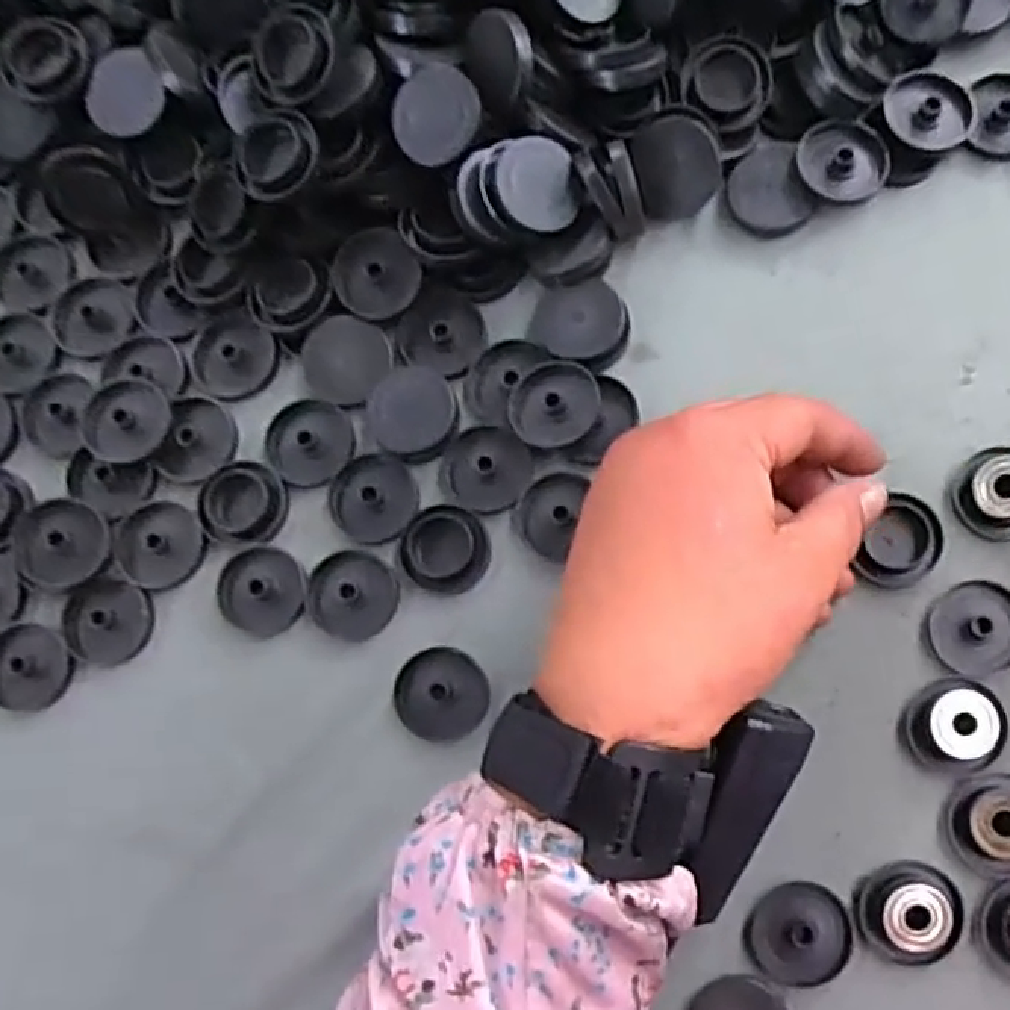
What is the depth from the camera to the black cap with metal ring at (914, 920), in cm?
30.4
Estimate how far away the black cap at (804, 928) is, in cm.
31.1
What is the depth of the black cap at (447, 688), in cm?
33.3
